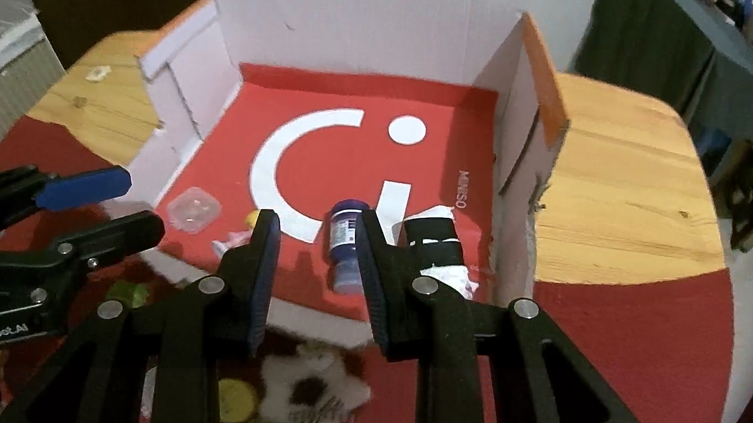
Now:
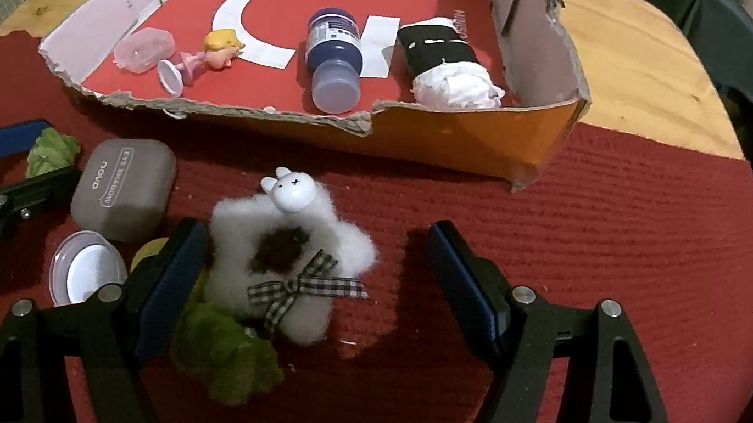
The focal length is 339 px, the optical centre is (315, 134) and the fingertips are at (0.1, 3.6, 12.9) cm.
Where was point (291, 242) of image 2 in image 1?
[316, 387]
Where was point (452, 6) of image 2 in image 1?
[459, 167]
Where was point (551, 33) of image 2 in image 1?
[524, 243]
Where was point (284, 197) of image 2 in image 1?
[311, 362]
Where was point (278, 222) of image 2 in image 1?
[307, 375]
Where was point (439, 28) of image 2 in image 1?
[438, 221]
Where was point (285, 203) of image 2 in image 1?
[312, 366]
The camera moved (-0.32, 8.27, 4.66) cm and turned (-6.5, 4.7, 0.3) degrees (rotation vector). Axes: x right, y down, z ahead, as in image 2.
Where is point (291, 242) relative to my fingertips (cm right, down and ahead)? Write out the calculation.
Match in image 1: (316, 387)
Lens distortion: too large to triangulate
Estimated depth ≈ 11.4 cm
Right of the camera ≈ -0.8 cm
Down from the camera ≈ 3.8 cm
Offset = (right, down, depth) − fingertips = (-0.8, 3.8, 11.4) − (0.1, 3.6, 12.9) = (-0.9, 0.2, -1.5) cm
Would the fingertips close on that exact spot? yes
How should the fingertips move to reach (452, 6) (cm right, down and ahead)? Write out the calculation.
Match in image 1: (459, 167)
Lens distortion: too large to triangulate
Estimated depth ≈ 20.0 cm
Right of the camera ≈ 9.1 cm
Down from the camera ≈ -8.5 cm
Offset = (right, down, depth) − fingertips = (9.1, -8.5, 20.0) − (0.1, 3.6, 12.9) = (9.0, -12.1, 7.1) cm
Would the fingertips close on that exact spot? no
